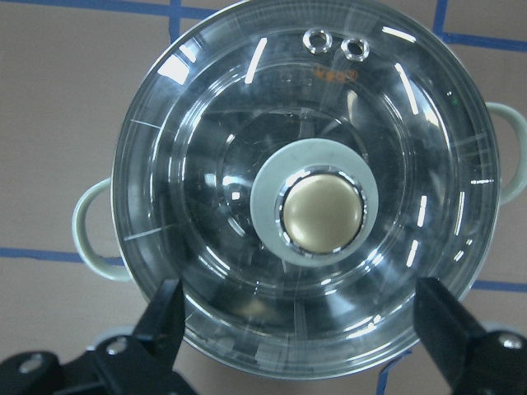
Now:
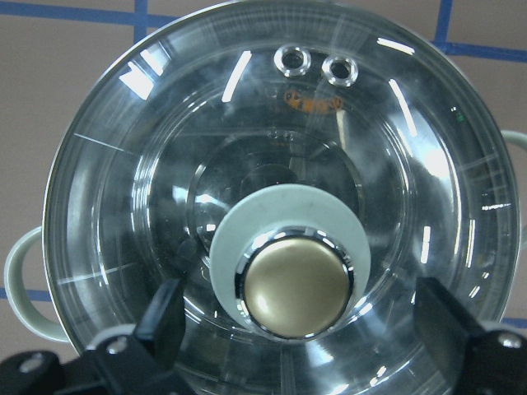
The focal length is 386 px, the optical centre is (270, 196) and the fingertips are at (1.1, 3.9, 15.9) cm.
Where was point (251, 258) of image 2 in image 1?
[285, 195]
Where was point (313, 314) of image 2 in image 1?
[336, 233]
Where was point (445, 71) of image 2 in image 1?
[442, 54]
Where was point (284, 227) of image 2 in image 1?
[312, 166]
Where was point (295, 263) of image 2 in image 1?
[322, 193]
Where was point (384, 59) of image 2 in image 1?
[389, 42]
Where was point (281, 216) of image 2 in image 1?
[308, 161]
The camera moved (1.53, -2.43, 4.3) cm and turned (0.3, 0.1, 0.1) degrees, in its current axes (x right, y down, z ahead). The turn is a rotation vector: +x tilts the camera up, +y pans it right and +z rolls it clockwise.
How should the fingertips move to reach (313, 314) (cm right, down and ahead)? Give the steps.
Match in image 1: (336, 233)
Lens distortion: small
Corrected for the turn = (336, 233) rotated by (-0.3, -0.1, -0.1) degrees = (335, 235)
Parallax in y = 235 - 314 = -79 px
Pixels from centre = 235 - 196 = 39 px
Depth = (focal length · move down - pixels from centre · move ahead) / parallax = (386 · (-2.43) - 39 · 4.3) / (-79) = (-937.98 - 167.7) / (-79) = -1105.68 / (-79) = 14.0 cm
Right of the camera = (x - centre x) · depth / focal length = (313 - 270) · 14.0 / 386 = 1.6 cm
Down from the camera = (y - centre y) · depth / focal length = (314 - 196) · 14.0 / 386 = 4.3 cm
Offset = (right, down, depth) - fingertips = (1.6, 4.3, 14.0) - (1.1, 3.9, 15.9) = (0.5, 0.4, -1.9) cm
Between the fingers? yes
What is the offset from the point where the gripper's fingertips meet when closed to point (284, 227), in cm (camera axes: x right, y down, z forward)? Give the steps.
Match in image 1: (312, 166)
Lens distortion: small
Corrected for the turn = (312, 166) rotated by (-0.3, -0.1, -0.1) degrees = (311, 168)
Parallax in y = 168 - 227 = -59 px
Pixels from centre = 168 - 196 = -28 px
Depth = (focal length · move down - pixels from centre · move ahead) / parallax = (386 · (-2.43) - (-28) · 4.3) / (-59) = (-937.98 - (-120.4)) / (-59) = -817.58 / (-59) = 13.9 cm
Right of the camera = (x - centre x) · depth / focal length = (284 - 270) · 13.9 / 386 = 0.5 cm
Down from the camera = (y - centre y) · depth / focal length = (227 - 196) · 13.9 / 386 = 1.1 cm
Offset = (right, down, depth) - fingertips = (0.5, 1.1, 13.9) - (1.1, 3.9, 15.9) = (-0.6, -2.8, -2.0) cm
Between the fingers? no
